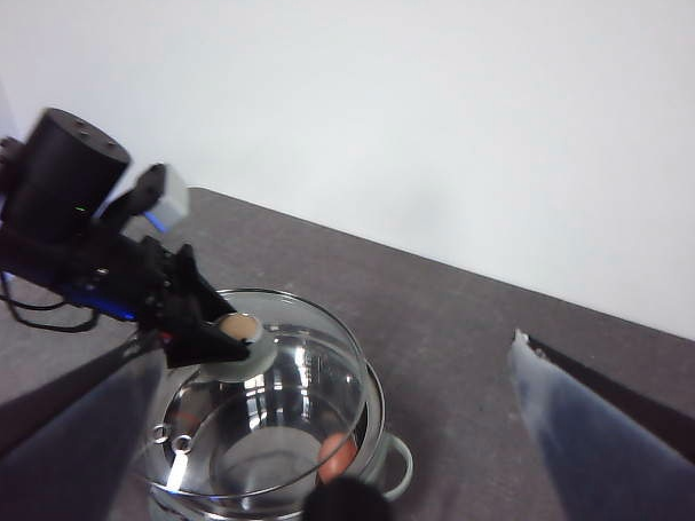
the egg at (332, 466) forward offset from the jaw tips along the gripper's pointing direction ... 28.5 cm.
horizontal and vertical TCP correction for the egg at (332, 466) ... 0.4 cm left; 32.0 cm down.
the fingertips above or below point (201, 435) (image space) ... Above.
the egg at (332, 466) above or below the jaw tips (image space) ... Below.
